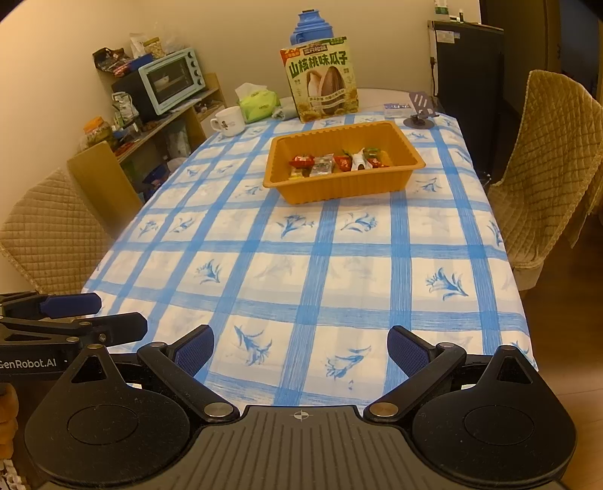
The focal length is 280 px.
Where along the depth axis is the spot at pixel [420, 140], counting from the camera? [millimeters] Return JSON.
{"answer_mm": 595}

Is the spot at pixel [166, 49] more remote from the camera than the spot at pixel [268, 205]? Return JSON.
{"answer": true}

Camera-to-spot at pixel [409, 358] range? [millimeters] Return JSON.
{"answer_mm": 105}

